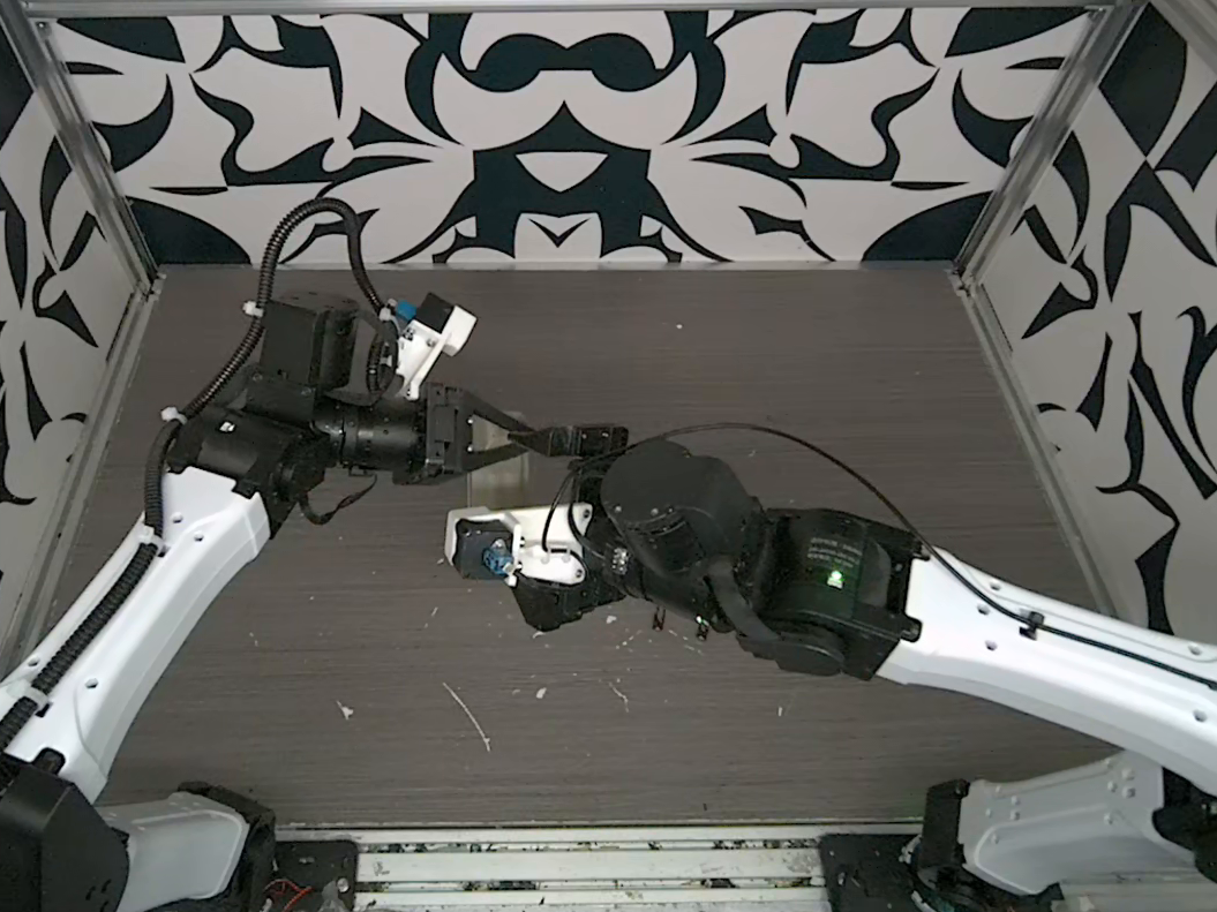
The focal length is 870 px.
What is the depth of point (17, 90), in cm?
100.9
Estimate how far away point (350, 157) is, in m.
1.141
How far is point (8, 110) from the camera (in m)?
0.992
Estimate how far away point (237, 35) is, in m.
1.004
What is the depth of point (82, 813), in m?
0.415
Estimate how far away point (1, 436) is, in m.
0.956
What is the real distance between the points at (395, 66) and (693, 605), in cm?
76.8
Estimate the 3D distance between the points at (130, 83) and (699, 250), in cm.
77.6
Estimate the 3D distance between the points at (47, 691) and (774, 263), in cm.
107.9
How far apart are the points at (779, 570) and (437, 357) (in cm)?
31.4
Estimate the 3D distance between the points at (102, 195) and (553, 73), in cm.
60.7
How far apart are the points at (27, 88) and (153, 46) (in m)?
0.154
